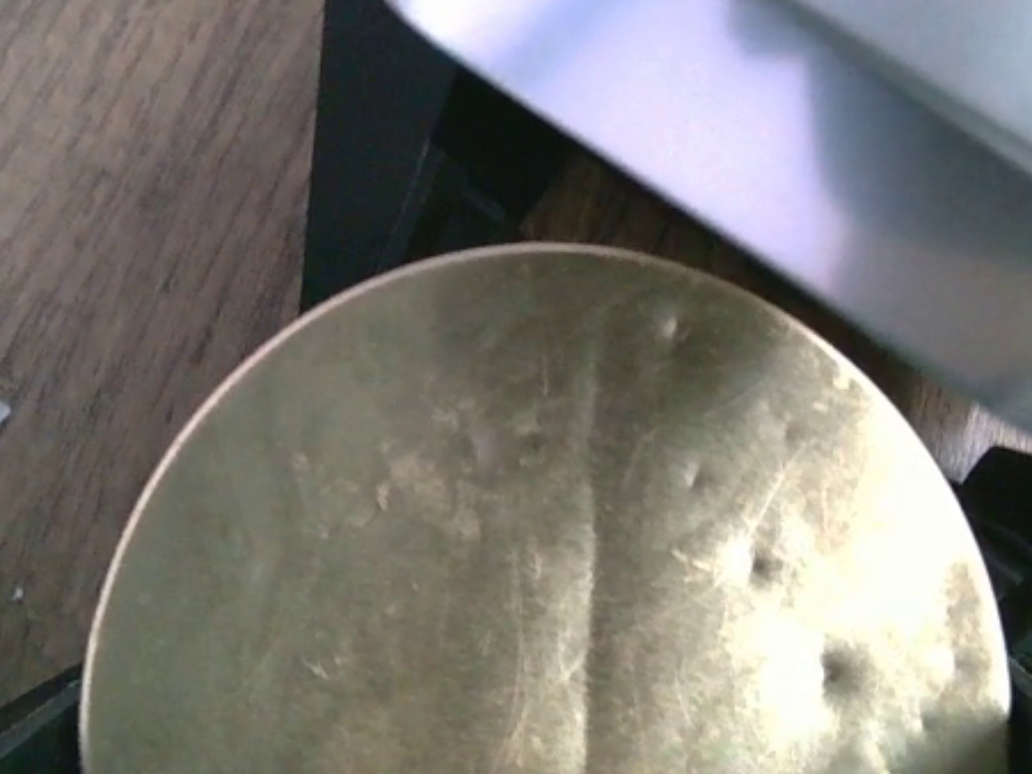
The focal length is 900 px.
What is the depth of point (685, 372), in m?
0.086
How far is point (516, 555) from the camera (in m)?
0.081
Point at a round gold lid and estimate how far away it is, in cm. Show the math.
Location: (548, 594)
Edge pixels: (106, 585), (987, 585)
Size in the image = 987 - 106 = 881 px
Real size ≈ 7.9 cm
Distance from the camera = focal length * real size / size in the image = 900 * 7.9 / 881 = 8.1 cm
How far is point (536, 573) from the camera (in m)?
0.081
